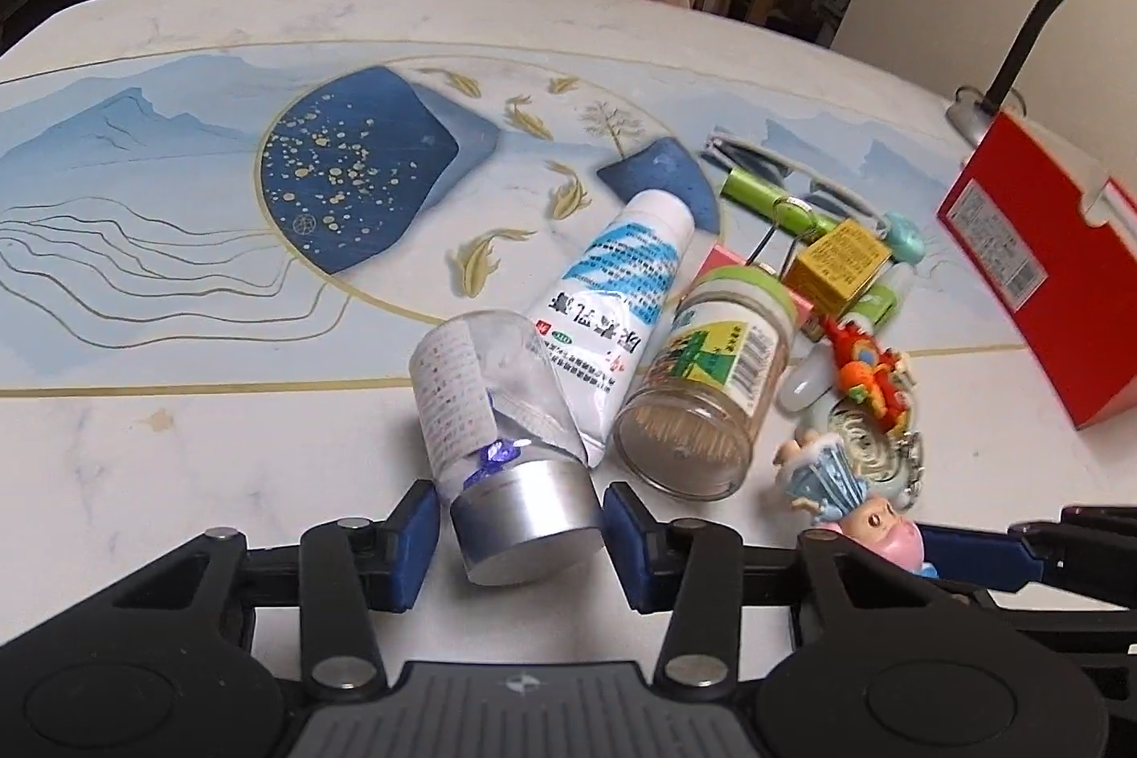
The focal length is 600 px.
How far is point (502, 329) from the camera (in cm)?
16.2
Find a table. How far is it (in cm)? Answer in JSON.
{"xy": [126, 459], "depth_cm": 16.6}
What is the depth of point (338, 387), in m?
0.20
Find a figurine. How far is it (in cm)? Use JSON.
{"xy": [849, 491], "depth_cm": 17.0}
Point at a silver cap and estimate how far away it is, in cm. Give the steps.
Position in the image: (520, 523)
Edge pixels: (458, 541), (598, 500)
Apparent size = √((598 − 458)² + (541 − 500)²) = 146 px
Real size ≈ 3.4 cm
Distance = focal length × real size / apparent size = 600 × 3.4 / 146 = 14.0 cm
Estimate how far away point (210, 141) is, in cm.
27.7
